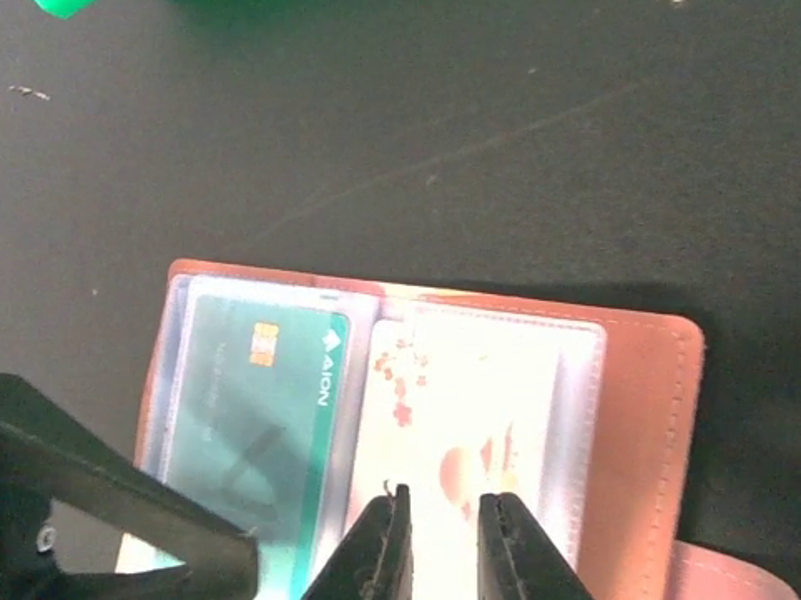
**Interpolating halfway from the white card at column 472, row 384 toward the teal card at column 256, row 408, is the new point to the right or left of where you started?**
left

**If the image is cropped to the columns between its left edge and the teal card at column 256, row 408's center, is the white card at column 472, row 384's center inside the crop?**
no

